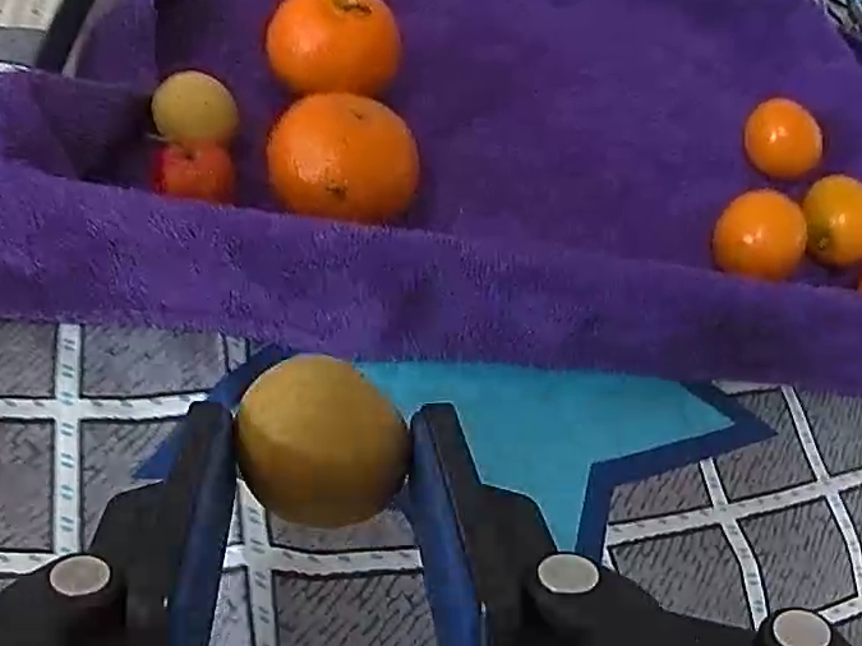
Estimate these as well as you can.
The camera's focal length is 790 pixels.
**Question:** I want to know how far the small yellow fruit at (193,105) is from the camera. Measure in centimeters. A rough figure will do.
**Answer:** 22 cm

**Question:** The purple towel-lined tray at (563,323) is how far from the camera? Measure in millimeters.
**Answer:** 193 mm

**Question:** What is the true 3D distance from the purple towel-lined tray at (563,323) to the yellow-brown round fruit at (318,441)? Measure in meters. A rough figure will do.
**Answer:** 0.10 m

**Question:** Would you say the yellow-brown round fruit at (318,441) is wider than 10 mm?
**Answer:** yes

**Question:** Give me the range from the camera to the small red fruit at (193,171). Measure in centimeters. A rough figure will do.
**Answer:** 20 cm

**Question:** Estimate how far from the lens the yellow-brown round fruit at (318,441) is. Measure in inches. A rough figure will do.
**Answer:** 4 in

